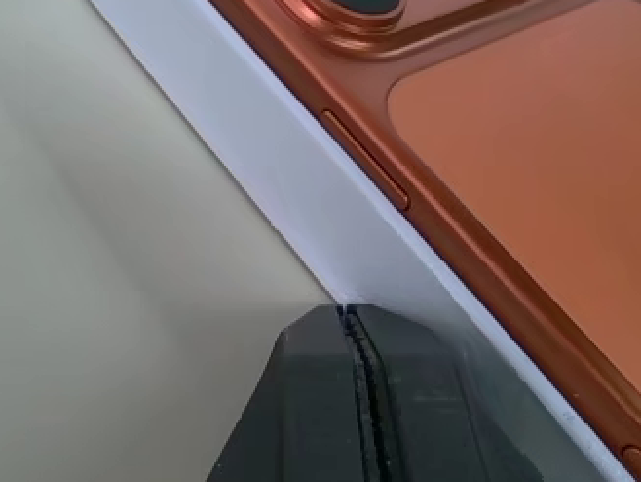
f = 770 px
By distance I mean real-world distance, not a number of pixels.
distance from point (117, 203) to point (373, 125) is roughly 3.6 centimeters
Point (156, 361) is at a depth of 9.3 centimeters.
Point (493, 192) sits 9.6 centimeters from the camera.
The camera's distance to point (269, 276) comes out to 10.5 centimeters.
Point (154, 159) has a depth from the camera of 11.0 centimeters.
